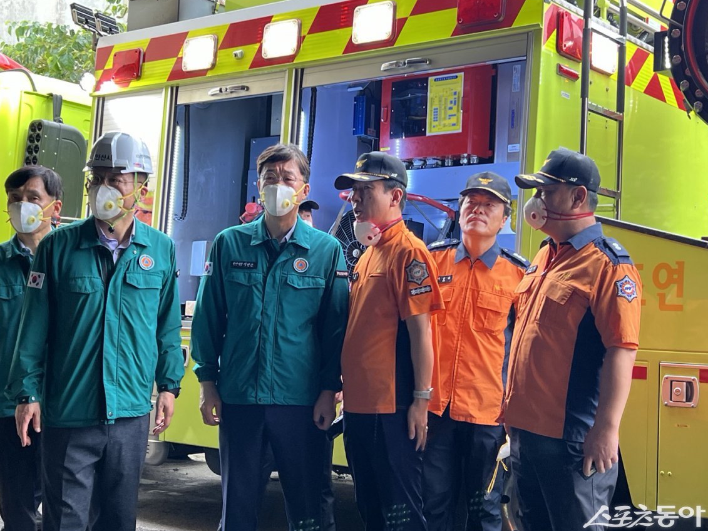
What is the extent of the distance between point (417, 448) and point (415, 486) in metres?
0.15

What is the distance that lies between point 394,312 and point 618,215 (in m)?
1.40

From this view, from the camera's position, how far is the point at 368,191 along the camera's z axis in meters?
3.88

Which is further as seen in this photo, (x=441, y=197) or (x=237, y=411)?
(x=441, y=197)

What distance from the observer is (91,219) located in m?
3.71

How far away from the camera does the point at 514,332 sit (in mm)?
3457

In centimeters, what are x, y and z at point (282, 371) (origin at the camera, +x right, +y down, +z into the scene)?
(-28, 41, 366)

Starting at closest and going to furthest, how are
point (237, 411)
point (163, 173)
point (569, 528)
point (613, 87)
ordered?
point (569, 528) → point (237, 411) → point (613, 87) → point (163, 173)

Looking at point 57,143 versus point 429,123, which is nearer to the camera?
point 429,123

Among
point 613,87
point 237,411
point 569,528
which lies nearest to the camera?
point 569,528

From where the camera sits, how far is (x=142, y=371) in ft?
11.8

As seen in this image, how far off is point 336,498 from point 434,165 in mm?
2785

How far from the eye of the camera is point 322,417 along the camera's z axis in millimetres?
3707

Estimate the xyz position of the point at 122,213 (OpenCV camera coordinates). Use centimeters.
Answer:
(-90, -20, 366)

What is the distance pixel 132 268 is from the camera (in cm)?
363

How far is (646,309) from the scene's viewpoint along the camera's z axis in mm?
4010

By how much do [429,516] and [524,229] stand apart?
1.37 metres

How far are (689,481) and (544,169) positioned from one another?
1498mm

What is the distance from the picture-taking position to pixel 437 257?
167 inches

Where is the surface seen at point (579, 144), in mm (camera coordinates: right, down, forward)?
(1057, -565, 4438)

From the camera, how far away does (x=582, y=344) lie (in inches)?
126

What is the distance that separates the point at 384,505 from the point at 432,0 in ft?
8.13
